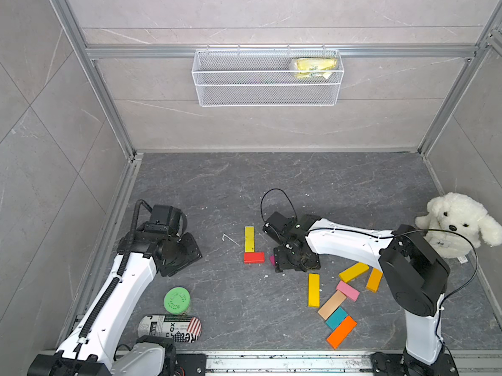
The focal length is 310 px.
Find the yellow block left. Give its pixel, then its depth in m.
(249, 231), 0.987 m
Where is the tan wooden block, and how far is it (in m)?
(338, 297), 0.861 m
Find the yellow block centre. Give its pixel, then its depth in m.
(314, 280), 0.889 m
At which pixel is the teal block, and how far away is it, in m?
(338, 317), 0.823 m
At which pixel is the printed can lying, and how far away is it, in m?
(187, 329), 0.782 m
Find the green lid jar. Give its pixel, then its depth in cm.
(177, 299), 82.0 cm
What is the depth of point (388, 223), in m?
1.023
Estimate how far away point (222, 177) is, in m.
1.154
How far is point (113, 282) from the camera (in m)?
0.493
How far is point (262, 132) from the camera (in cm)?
120.3
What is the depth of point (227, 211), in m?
1.051
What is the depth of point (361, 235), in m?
0.572
